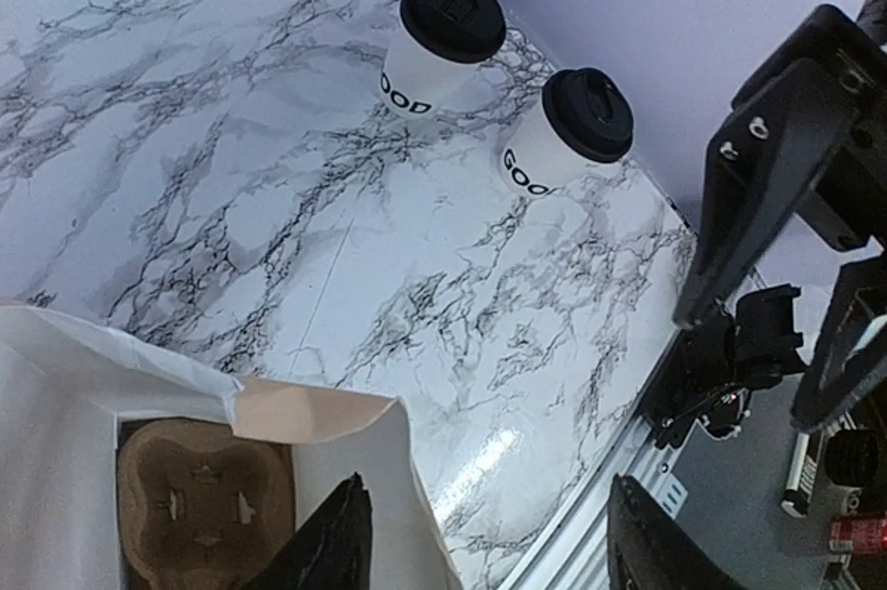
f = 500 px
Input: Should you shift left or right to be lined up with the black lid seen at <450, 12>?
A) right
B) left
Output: B)
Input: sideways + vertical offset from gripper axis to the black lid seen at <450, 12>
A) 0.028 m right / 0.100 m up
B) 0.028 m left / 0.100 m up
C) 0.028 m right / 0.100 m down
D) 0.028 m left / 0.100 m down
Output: B)
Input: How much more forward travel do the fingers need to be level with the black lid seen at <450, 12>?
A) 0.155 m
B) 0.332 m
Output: B)
